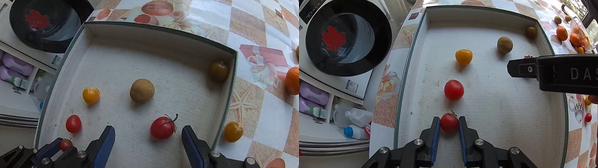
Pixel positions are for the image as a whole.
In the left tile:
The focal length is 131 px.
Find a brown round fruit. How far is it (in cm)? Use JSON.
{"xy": [142, 90], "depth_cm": 12.5}
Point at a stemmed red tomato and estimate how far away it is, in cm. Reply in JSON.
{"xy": [163, 127], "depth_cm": 11.7}
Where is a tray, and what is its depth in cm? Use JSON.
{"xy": [226, 96], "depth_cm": 10.3}
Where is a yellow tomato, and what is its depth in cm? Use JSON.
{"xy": [91, 95], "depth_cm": 14.3}
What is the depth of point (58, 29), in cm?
60.5
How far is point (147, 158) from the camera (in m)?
0.130
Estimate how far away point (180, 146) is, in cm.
12.6
